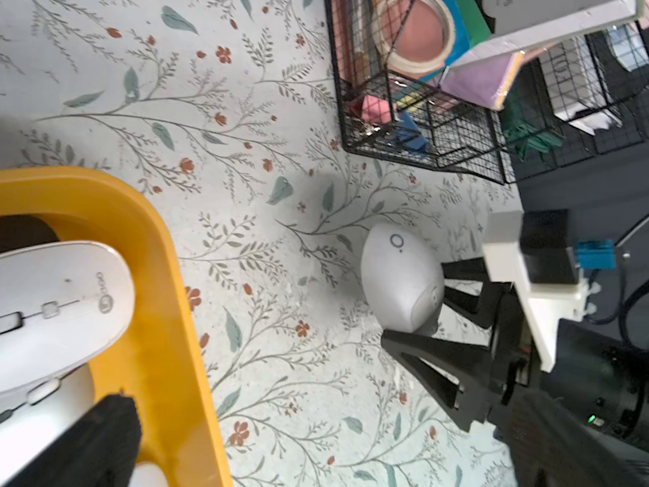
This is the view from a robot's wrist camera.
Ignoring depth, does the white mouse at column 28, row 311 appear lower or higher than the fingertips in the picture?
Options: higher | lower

higher

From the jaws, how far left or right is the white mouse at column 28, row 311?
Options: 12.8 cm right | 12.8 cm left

12.8 cm left

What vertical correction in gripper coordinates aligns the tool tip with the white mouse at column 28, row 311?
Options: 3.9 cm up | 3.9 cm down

3.9 cm down

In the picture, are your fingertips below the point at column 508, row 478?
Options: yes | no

no

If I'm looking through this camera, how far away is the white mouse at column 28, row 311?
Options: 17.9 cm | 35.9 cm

17.9 cm

